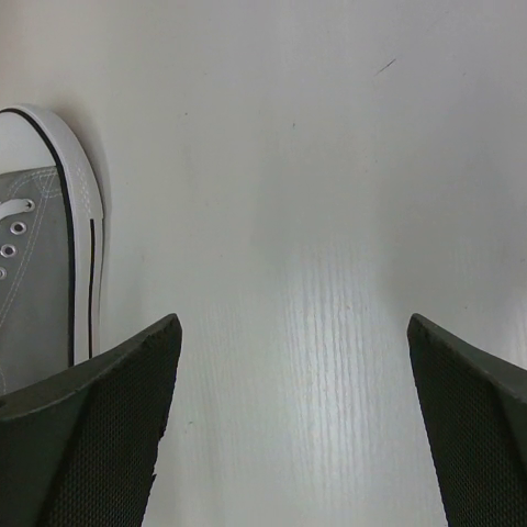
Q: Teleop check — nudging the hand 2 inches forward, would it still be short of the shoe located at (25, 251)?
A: yes
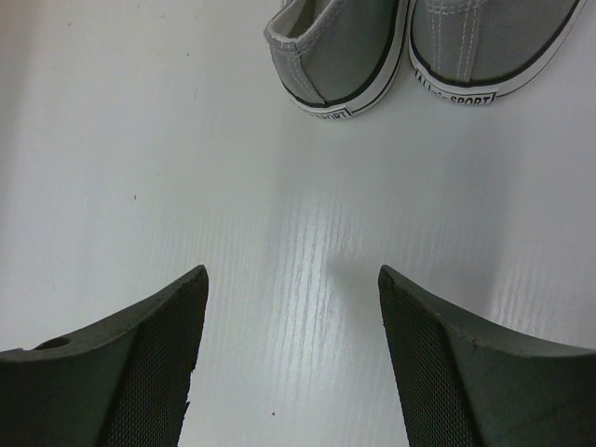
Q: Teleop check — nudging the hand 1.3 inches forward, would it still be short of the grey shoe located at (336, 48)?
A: yes
